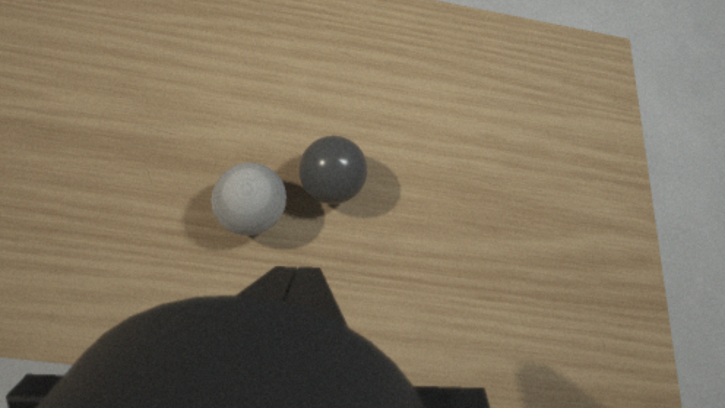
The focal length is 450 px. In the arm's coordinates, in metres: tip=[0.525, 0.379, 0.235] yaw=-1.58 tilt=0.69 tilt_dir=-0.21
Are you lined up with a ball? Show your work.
Ball: pixel (249, 199)
Going straight down, the gripper lands at: (294, 297)
Offset right in the image ≈ -0.029 m
Offset up in the image ≈ 0.049 m
Image right, in the arm's axes = (cos(yaw), sin(yaw)) = (cos(-1.58), sin(-1.58)) = (-0.009, -1.000)
Image up, in the arm's axes = (-sin(yaw), cos(yaw)) = (1.000, -0.009)
Move = offset right · image right + offset up · image up = -0.029 · (-0.009, -1.000) + 0.049 · (1.000, -0.009) = (0.049, 0.029) m
Goal = tip + move = (0.525, 0.379) + (0.049, 0.029) = (0.574, 0.408) m
Distance to move = √(0.049² + 0.029²) = 0.057 m
Lined up (within 0.02 m)? 0.057 ≥ 0.02, so no
